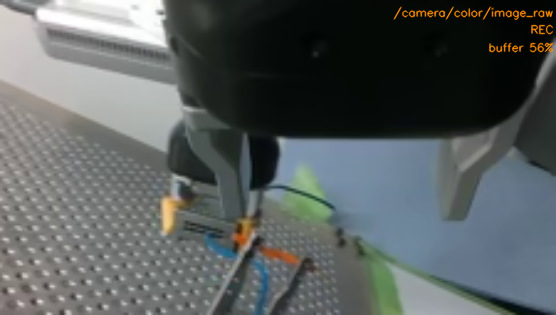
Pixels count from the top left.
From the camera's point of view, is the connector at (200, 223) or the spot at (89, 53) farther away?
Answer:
The connector at (200, 223).
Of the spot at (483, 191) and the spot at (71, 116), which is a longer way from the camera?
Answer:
The spot at (483, 191).
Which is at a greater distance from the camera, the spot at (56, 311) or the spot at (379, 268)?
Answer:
The spot at (379, 268).
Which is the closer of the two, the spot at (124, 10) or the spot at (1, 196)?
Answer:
The spot at (124, 10).
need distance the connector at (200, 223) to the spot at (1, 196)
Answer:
Approximately 205 millimeters.
